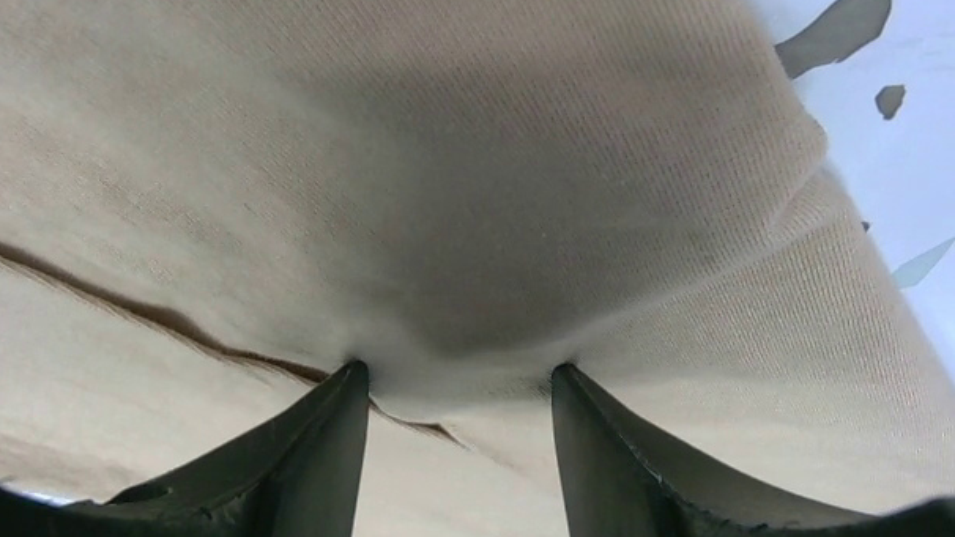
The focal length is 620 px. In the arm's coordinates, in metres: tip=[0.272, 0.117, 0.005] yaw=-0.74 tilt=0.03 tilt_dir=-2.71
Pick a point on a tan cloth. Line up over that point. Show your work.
Tan cloth: pixel (467, 153)
Going straight down, the gripper lands at: (457, 375)
Gap right in the image: about 0.002 m
Gap up in the image: about 0.071 m
Image right, in the arm's axes = (cos(yaw), sin(yaw)) = (cos(-0.74), sin(-0.74)) = (0.738, -0.674)
Image up, in the arm's axes = (-sin(yaw), cos(yaw)) = (0.674, 0.738)
Move = gap right * image right + gap up * image up = 0.002 * (0.738, -0.674) + 0.071 * (0.674, 0.738) = (0.049, 0.051) m
Goal = tip + move = (0.272, 0.117) + (0.049, 0.051) = (0.321, 0.168) m
Distance to move = sqrt(0.049^2 + 0.051^2) = 0.071 m
Already lined up (within 0.02 m)? 0.071 >= 0.02, so no
